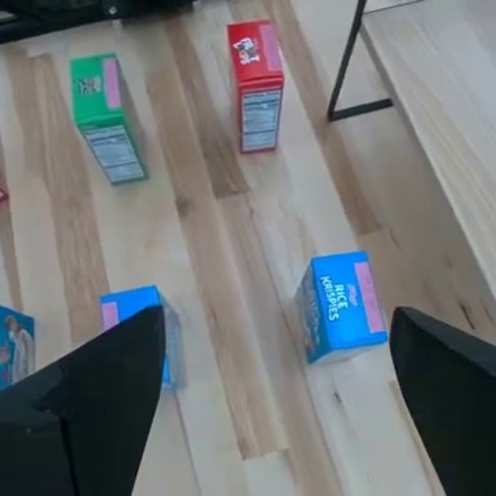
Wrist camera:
1. How far is it, along the gripper's heading, from the fingertips to the red box at pixel (254, 47) in inches? No need to be exact.
approximately 14 in
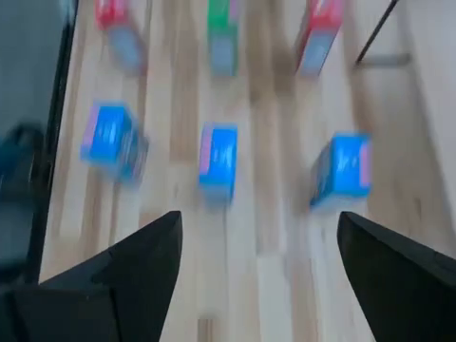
2. How far is it, along the gripper's heading, from the fingertips to the red box at pixel (321, 22) in inches? No need to be exact.
approximately 15 in
